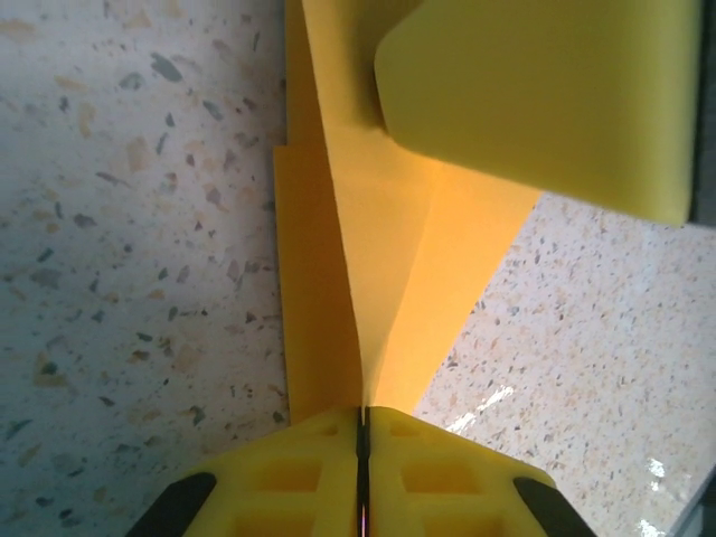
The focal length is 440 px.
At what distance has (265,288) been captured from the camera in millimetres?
86

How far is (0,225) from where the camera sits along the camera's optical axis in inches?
2.42

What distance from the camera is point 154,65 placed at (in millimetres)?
70

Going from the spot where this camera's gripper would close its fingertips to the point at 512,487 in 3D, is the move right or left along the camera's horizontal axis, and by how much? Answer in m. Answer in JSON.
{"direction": "right", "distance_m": 0.020}

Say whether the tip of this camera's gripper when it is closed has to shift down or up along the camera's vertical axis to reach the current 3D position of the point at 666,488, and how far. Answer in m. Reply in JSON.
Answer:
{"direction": "down", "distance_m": 0.086}

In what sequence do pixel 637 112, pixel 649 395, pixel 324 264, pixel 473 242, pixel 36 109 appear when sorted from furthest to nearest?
1. pixel 649 395
2. pixel 473 242
3. pixel 324 264
4. pixel 36 109
5. pixel 637 112

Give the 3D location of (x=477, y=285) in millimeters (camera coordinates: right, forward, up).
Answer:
(34, 123, -5)

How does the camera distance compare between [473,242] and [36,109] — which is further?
[473,242]

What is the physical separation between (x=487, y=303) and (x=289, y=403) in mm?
65

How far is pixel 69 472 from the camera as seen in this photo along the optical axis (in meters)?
0.070

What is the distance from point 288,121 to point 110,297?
45 mm

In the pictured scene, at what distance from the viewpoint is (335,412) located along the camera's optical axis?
8.4 centimetres

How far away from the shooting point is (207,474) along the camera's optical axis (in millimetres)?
62

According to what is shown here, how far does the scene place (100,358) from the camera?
0.071 m

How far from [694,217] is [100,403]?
3.37 inches

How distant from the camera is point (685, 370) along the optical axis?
23.0cm

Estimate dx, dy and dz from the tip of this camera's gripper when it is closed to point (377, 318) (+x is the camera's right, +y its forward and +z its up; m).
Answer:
(0.003, 0.001, 0.023)

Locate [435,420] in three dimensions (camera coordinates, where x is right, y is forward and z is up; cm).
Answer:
(2.1, 12.0, -4.2)

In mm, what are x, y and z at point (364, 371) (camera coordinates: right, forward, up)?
(1, 92, -22)

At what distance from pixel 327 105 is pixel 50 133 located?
42 millimetres

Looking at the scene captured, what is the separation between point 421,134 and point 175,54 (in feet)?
0.145

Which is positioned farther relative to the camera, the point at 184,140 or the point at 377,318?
the point at 377,318

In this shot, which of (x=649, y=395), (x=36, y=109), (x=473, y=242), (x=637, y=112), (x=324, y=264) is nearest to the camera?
(x=637, y=112)

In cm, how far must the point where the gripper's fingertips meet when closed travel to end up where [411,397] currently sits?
2.4

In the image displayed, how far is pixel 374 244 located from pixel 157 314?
1.67 inches

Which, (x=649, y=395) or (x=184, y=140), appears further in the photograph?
(x=649, y=395)

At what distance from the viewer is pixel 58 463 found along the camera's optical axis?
0.227 feet
